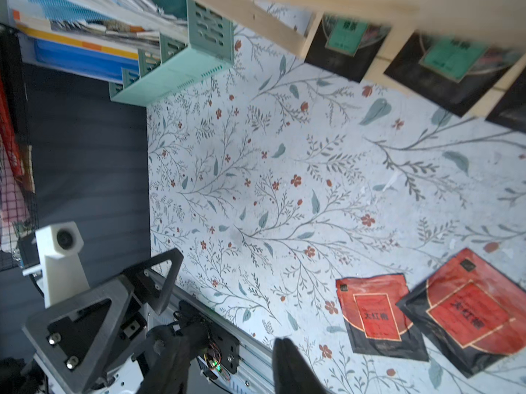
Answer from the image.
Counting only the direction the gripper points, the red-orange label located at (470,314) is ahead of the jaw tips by 0.105 m.
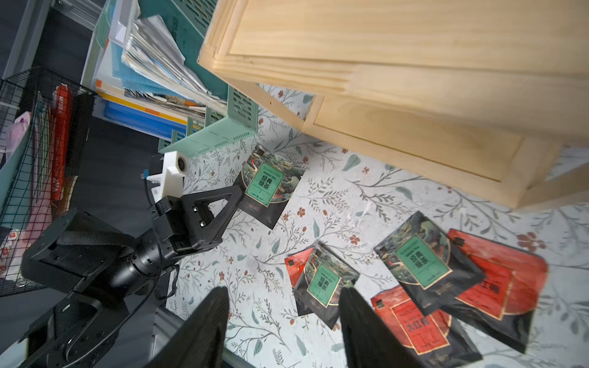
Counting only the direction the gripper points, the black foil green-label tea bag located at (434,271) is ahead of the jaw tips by 0.115 m.
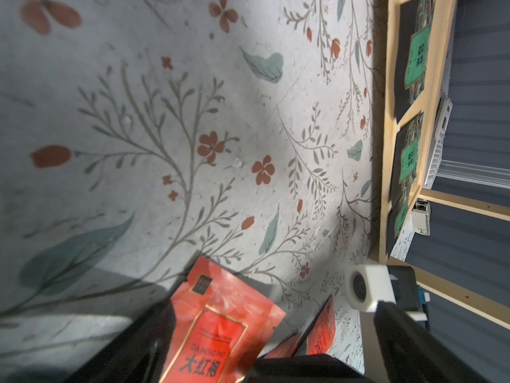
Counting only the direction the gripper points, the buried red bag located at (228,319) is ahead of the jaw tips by 0.016 m.
